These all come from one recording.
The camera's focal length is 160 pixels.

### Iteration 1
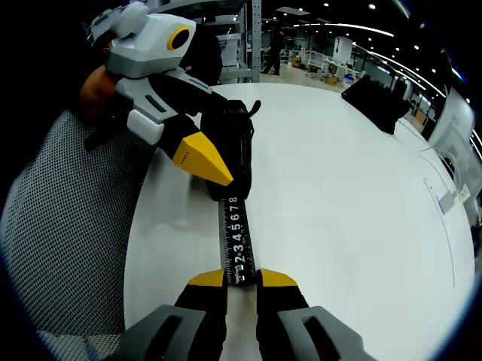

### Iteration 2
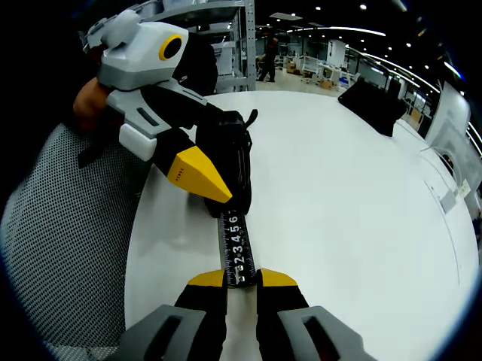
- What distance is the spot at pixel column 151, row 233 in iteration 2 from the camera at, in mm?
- around 145 millimeters
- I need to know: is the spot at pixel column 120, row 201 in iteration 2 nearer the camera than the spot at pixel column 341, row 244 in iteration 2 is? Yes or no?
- no
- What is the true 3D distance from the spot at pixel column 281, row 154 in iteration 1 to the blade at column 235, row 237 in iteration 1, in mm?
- around 124 millimeters
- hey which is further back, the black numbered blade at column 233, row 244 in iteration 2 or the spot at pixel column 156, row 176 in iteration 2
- the spot at pixel column 156, row 176 in iteration 2
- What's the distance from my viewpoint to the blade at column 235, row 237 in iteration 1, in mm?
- around 125 millimeters
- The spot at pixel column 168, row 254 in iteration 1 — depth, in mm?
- around 128 millimeters
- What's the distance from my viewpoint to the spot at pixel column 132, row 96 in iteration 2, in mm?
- around 99 millimeters
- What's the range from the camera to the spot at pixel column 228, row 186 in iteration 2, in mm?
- around 141 millimeters
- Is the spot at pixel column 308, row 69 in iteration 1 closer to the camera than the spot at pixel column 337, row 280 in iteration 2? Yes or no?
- no
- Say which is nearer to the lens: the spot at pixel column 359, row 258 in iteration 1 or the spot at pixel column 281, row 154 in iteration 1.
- the spot at pixel column 359, row 258 in iteration 1
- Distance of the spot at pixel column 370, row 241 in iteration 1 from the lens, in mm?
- around 126 millimeters
